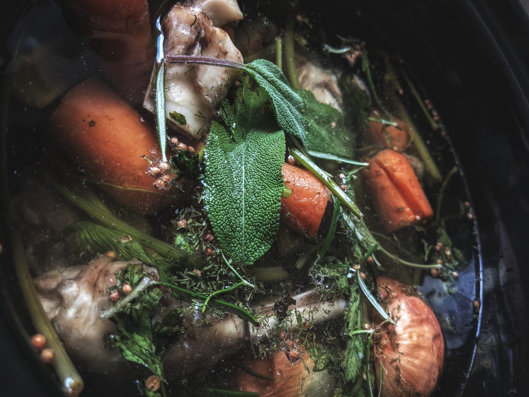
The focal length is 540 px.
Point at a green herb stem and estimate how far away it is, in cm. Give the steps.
Pixel: (124, 227)
Edge pixels: (53, 185), (200, 265)
Span in pixels = sqrt((200 - 53)^2 + (265 - 185)^2) = 167 px
Actual span ≈ 6.6 cm
Depth = focal length * actual span / span in pixels = 540 * 6.6 / 167 = 21.3 cm
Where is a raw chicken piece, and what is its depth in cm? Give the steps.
Pixel: (188, 352)
Edge pixels: (42, 306), (339, 314)
Span in pixels = sqrt((339 - 42)^2 + (314 - 306)^2) = 297 px
Actual span ≈ 11.3 cm
Depth = focal length * actual span / span in pixels = 540 * 11.3 / 297 = 20.5 cm
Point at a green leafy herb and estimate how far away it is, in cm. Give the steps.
Pixel: (290, 106)
Edge pixels: (171, 55), (351, 145)
Span in pixels = sqrt((351 - 171)^2 + (145 - 55)^2) = 201 px
Actual span ≈ 9.2 cm
Depth = focal length * actual span / span in pixels = 540 * 9.2 / 201 = 24.7 cm
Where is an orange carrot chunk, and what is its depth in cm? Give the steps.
Pixel: (109, 144)
Edge pixels: (69, 91), (158, 207)
Span in pixels = sqrt((158 - 69)^2 + (207 - 91)^2) = 146 px
Actual span ≈ 5.9 cm
Depth = focal length * actual span / span in pixels = 540 * 5.9 / 146 = 21.8 cm
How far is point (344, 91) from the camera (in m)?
0.305
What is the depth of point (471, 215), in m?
0.340
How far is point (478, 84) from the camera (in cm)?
31.8
